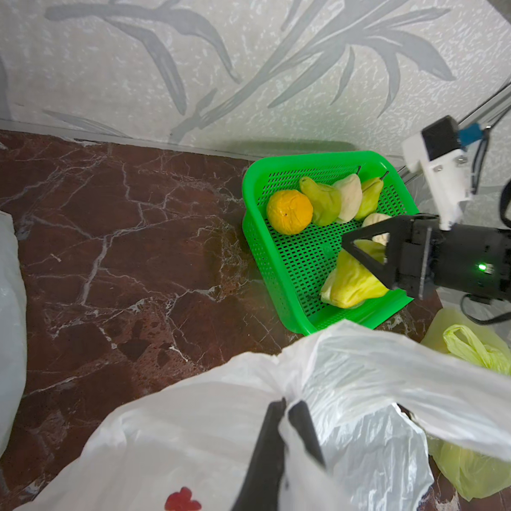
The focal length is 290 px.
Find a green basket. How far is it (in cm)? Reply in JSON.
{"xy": [294, 259], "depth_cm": 48.9}
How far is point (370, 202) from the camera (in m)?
0.568
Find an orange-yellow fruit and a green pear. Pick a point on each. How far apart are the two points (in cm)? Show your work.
Orange-yellow fruit: pixel (288, 205), depth ≈ 44.2 cm
Green pear: pixel (325, 197), depth ≈ 47.6 cm
Difference in the image plane ≈ 6.4 cm
Depth difference = 47.6 - 44.2 = 3.4 cm
Distance = √(difference in the image plane² + depth difference²) = √(6.4² + 3.4²) = 7.2 cm
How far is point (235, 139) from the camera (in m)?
0.509
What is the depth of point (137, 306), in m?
0.344
